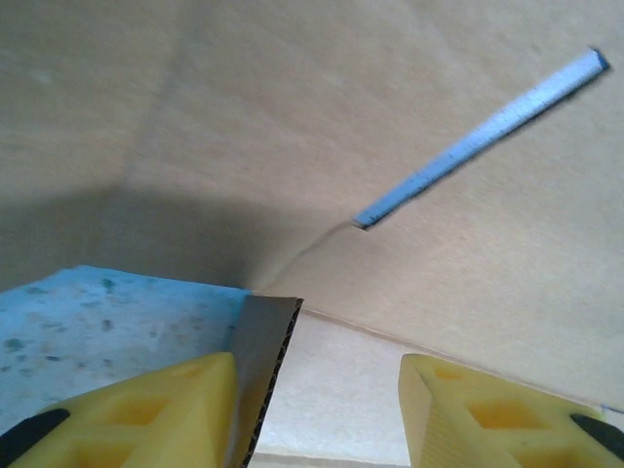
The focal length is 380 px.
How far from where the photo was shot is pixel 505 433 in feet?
0.189

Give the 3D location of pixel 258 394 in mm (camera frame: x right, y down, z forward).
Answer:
(-13, 39, 92)

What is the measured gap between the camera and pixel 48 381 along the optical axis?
0.102 meters

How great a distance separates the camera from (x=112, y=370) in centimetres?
11.1

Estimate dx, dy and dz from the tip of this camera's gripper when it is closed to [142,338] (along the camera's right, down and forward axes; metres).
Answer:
(-0.054, -0.001, 0.025)

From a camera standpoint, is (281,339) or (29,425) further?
(281,339)

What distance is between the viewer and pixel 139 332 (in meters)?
0.118

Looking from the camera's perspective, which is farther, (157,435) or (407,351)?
(407,351)

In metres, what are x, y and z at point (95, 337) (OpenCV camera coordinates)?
(-0.064, 0.031, 0.111)

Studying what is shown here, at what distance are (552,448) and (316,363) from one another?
0.289 feet

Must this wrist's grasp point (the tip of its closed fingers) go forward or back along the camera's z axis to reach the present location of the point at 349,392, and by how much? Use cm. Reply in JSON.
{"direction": "forward", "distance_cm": 5.1}

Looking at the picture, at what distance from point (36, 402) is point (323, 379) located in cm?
8.7

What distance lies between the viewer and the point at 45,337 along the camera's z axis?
10.4cm

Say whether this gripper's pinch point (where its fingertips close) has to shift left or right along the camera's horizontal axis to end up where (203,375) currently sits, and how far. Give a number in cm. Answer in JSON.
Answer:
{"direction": "left", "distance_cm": 2.3}

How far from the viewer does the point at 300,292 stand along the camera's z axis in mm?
136

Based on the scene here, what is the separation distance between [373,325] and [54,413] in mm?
116

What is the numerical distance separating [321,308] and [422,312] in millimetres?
43

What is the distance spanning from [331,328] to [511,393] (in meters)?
0.086

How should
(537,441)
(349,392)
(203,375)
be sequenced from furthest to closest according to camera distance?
(349,392), (203,375), (537,441)

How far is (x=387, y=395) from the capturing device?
152mm

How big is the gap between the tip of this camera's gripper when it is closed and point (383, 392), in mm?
70

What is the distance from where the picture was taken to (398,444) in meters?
0.157

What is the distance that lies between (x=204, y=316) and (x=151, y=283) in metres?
0.021

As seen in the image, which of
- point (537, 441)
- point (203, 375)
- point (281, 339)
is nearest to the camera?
point (537, 441)

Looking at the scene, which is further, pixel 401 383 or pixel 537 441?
pixel 401 383

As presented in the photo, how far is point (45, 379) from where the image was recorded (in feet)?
0.334

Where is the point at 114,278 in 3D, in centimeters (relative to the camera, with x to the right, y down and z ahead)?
(-6.2, 1.4, 11.8)
